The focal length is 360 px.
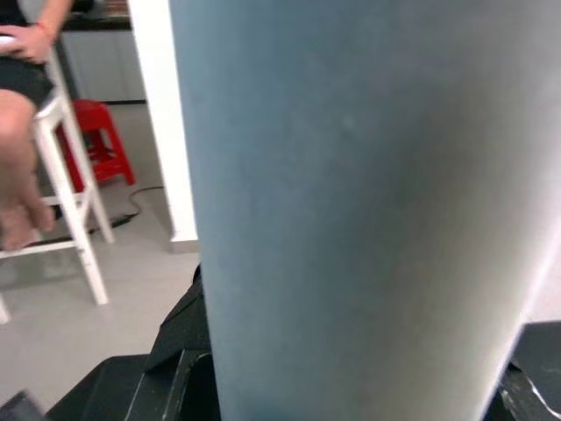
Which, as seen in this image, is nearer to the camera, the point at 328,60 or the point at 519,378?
the point at 328,60

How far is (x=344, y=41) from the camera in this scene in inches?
1.92

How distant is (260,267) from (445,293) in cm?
3.2

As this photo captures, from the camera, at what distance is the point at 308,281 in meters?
0.061

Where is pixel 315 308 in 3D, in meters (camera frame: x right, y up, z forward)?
(0.006, -0.018, 0.062)

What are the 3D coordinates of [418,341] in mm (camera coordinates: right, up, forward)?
(25, -25, 63)

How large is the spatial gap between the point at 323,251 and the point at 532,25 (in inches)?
1.72

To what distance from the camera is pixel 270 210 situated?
0.059 meters

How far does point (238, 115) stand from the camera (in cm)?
5.6

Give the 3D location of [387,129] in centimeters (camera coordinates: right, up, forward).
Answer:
(1.5, 1.1, 5.1)

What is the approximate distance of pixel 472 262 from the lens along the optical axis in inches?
2.29

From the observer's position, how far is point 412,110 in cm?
5.0

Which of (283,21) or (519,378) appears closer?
(283,21)

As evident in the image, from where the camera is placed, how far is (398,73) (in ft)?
0.161

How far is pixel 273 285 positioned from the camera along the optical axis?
6.3 cm

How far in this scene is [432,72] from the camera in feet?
0.160

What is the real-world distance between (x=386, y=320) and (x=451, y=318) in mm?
12

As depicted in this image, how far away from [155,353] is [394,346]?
0.144 feet

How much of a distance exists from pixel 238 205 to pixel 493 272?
1.78 inches

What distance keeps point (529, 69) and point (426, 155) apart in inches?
0.70
